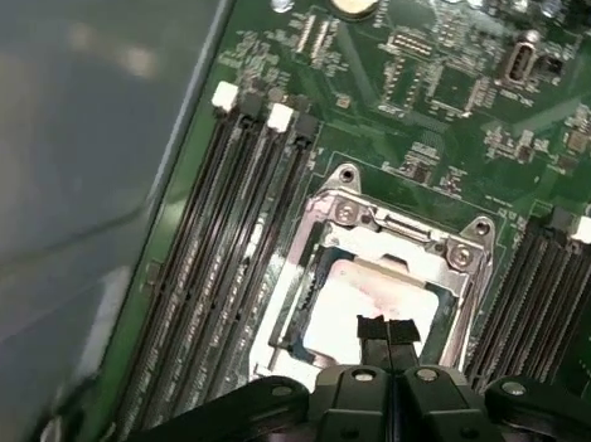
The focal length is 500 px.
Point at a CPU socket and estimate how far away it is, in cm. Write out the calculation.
Location: (391, 231)
Edges: (283, 263), (468, 333)
Size in pixels = sqrt((468 - 283)^2 + (333 - 263)^2) = 198 px
Physical size ≈ 7.7 cm
Distance = focal length * physical size / size in pixels = 500 * 7.7 / 198 = 19.4 cm
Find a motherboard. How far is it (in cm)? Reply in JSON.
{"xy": [460, 93], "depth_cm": 19.1}
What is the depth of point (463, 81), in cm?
19.1
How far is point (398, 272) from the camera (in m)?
0.188
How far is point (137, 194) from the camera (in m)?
0.175
